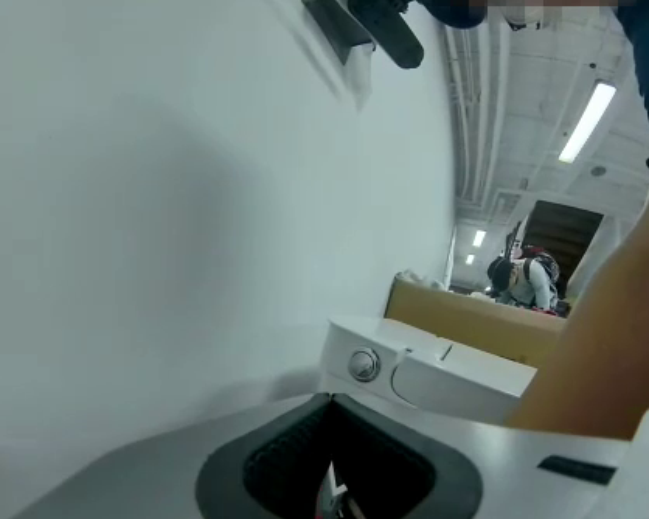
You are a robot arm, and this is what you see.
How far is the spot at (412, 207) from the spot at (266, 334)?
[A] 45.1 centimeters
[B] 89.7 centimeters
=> [B] 89.7 centimeters
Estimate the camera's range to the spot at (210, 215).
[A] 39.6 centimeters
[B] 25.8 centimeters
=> [B] 25.8 centimeters
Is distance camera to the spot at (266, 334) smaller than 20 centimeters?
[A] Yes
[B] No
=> [B] No
